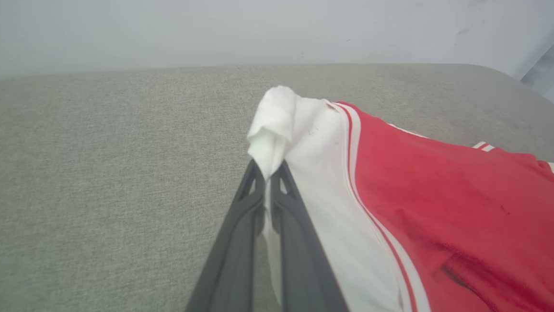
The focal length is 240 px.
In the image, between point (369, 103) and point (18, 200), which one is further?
point (369, 103)

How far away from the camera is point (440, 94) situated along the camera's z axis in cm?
34.9

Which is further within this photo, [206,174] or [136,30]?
[136,30]

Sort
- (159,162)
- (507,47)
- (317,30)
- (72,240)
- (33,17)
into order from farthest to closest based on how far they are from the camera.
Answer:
(507,47), (317,30), (33,17), (159,162), (72,240)

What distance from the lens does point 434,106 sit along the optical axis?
31.7cm

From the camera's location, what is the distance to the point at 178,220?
168 millimetres

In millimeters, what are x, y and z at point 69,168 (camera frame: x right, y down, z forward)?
(-169, 10, 184)

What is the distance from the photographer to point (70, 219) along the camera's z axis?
0.519 feet

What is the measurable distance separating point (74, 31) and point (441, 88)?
622 millimetres

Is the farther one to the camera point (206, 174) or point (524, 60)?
point (524, 60)

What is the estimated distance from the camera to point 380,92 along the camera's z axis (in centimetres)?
32.6

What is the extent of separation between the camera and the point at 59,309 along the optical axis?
12.6cm

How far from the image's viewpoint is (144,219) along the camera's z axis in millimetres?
165

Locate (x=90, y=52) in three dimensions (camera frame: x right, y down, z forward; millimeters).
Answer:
(-342, -189, 406)

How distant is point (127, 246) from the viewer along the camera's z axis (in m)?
0.15

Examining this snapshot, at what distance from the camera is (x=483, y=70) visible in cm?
47.3

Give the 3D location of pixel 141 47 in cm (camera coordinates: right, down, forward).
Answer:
(-25.5, -20.5, 42.5)

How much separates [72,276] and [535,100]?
0.69m

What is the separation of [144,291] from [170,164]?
9.5cm

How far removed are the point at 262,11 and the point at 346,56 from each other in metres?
0.24

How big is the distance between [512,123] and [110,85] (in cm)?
54.7

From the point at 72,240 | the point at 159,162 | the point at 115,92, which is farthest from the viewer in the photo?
the point at 115,92
